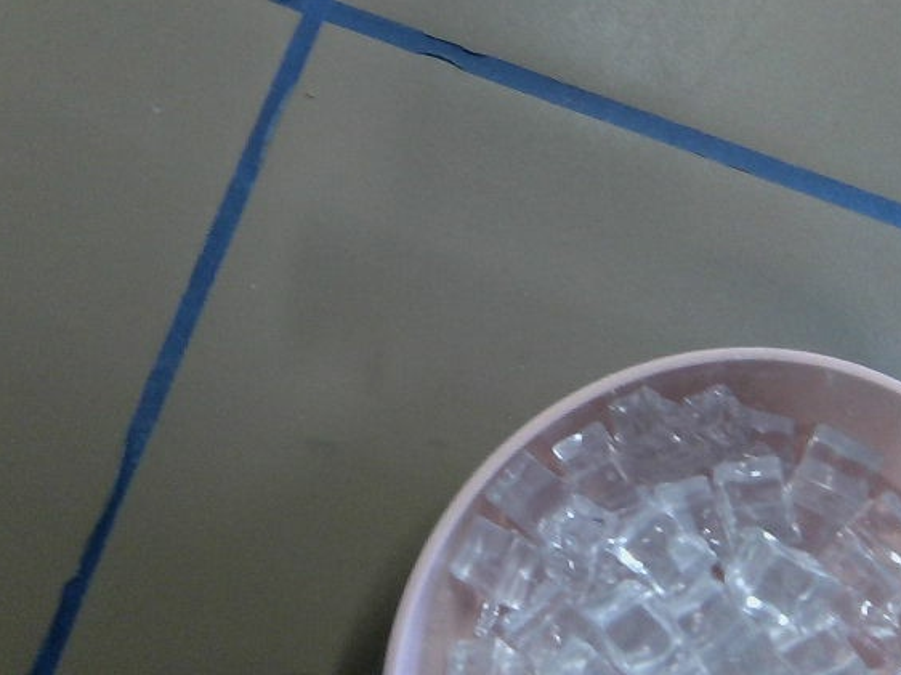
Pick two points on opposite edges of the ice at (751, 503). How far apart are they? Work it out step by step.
Actual size ≈ 2.4 cm
Edges: (716, 508), (788, 498)
Apparent size = √((788 − 716)² + (508 − 498)²) = 73 px
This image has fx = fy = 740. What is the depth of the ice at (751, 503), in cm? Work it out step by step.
Depth = focal length × actual size ÷ apparent size = 740 × 2.4 ÷ 73 = 24.3 cm
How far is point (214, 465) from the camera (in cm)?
30.1
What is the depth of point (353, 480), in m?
0.301
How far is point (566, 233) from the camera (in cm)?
31.1
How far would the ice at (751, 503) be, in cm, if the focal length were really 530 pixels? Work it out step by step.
Depth = focal length × actual size ÷ apparent size = 530 × 2.4 ÷ 73 = 17.4 cm
